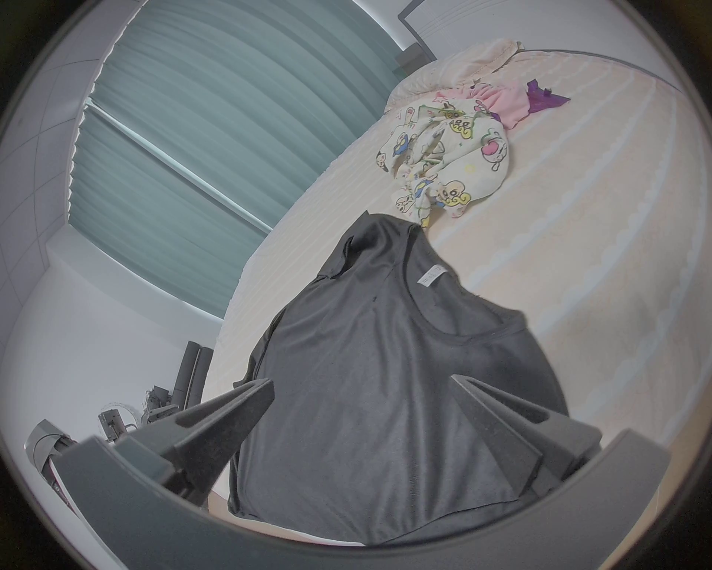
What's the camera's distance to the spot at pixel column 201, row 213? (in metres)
1.376 metres.
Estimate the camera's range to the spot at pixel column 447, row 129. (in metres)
Depth: 0.219 metres.
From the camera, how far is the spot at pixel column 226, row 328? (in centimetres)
Around 91.8 centimetres.
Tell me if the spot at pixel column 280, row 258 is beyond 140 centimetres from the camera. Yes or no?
no
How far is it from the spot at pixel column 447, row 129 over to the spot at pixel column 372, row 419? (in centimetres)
roughly 39.1 centimetres
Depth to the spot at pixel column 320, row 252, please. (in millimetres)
The spot at pixel column 320, row 252 sits about 478 millimetres away.
